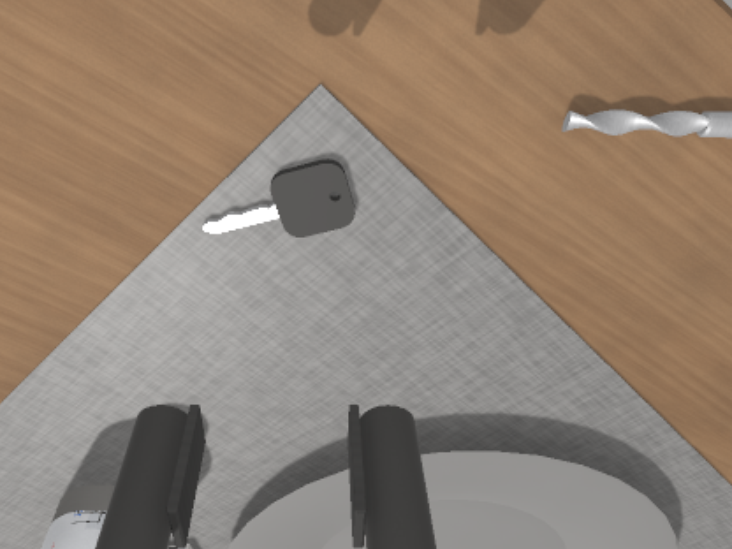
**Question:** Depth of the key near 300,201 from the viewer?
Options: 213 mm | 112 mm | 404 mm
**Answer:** 213 mm

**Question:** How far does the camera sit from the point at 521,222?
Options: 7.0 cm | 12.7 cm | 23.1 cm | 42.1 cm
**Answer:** 23.1 cm

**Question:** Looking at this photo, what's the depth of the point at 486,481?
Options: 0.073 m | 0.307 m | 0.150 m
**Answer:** 0.307 m

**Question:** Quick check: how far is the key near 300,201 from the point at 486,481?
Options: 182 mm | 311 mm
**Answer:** 182 mm

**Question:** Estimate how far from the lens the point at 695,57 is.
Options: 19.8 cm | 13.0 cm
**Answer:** 19.8 cm

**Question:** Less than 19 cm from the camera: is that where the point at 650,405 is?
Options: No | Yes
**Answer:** No

